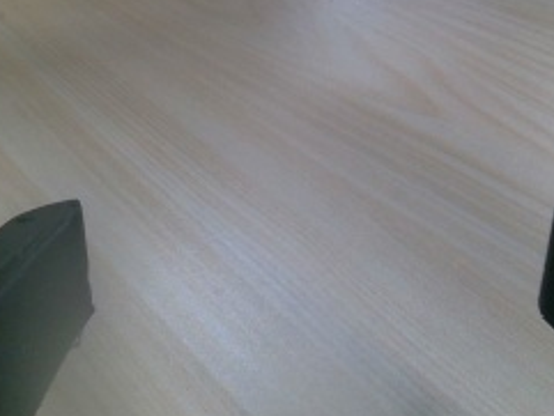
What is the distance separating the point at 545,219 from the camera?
17.1 cm

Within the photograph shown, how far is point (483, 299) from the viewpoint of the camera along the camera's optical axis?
0.513 feet

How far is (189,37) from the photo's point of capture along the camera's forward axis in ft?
0.766

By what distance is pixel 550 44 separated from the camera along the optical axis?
22.1 centimetres

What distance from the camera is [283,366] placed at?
0.148 m

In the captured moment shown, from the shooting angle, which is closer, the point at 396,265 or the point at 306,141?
the point at 396,265

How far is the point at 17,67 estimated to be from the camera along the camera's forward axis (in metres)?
0.228

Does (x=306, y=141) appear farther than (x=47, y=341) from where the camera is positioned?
Yes

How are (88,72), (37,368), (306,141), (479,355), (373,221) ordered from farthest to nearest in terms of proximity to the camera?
(88,72) > (306,141) > (373,221) > (479,355) > (37,368)

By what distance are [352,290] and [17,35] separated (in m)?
0.206

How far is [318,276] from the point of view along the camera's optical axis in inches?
6.43

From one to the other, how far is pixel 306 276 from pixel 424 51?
12.3 centimetres

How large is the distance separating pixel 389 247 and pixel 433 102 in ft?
0.236

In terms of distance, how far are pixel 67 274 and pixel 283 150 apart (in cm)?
12.1

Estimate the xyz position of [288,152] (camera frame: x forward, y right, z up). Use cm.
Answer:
(19.2, 0.4, 2.1)

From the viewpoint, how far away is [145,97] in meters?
0.213

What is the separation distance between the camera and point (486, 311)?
0.155m

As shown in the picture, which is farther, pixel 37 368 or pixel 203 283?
pixel 203 283

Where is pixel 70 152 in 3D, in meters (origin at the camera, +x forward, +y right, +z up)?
(0.198, -0.083, 0.022)

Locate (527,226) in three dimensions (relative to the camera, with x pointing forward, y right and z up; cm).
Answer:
(17.0, 8.5, -0.6)

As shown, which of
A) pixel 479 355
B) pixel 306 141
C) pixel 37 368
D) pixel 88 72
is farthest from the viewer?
pixel 88 72

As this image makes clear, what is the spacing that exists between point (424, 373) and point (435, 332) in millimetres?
13

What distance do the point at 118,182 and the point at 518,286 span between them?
14.3 cm
